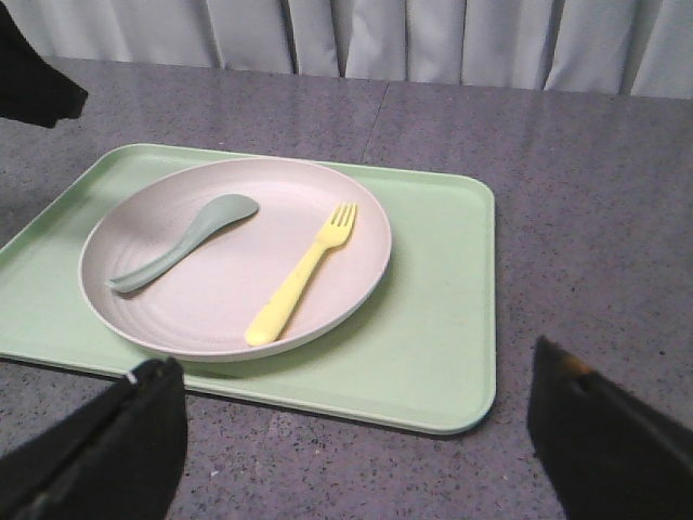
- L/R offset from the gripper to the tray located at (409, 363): Right by 3.8 cm
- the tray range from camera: 33.9 cm
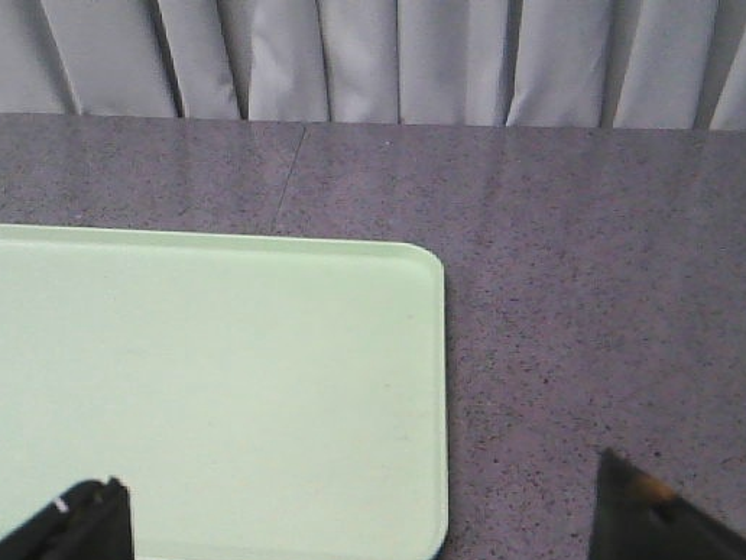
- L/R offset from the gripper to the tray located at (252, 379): Left by 5.6 cm
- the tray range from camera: 40.3 cm
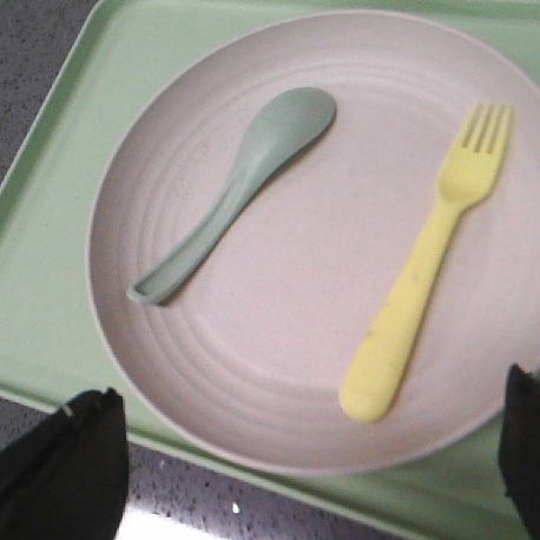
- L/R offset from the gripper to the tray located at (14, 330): Left by 15.0 cm
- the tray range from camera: 30.1 cm
